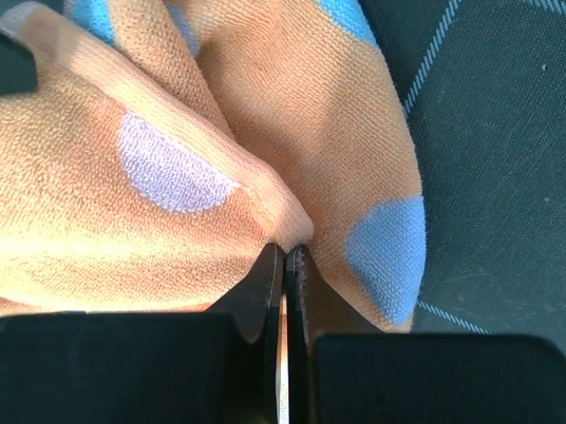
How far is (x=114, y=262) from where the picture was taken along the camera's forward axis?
14.4 centimetres

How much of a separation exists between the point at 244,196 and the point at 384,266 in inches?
2.02

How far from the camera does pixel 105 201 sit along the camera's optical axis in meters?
0.135

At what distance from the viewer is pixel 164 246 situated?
140 millimetres

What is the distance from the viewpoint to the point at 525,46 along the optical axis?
11.6cm

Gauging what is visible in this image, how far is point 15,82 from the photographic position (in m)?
0.117

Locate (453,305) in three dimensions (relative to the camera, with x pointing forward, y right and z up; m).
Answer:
(0.158, 0.066, -0.036)

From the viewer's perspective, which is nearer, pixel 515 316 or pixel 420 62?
pixel 420 62

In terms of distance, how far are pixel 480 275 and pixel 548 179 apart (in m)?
0.041

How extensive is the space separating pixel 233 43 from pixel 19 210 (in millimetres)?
88

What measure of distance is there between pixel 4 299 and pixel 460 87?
7.37 inches

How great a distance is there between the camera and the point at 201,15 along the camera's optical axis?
0.130 m

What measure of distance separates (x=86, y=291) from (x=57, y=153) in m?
0.052

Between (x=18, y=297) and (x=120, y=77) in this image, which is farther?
(x=18, y=297)

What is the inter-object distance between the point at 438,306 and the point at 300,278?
7.9 cm

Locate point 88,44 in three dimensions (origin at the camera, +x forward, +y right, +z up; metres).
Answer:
(0.124, -0.059, 0.050)

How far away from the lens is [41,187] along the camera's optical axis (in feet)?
0.436

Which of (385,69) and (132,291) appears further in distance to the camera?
(132,291)

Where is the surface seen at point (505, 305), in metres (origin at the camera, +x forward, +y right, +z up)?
(0.151, 0.083, -0.035)

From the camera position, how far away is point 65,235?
139 millimetres

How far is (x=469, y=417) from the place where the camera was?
30mm
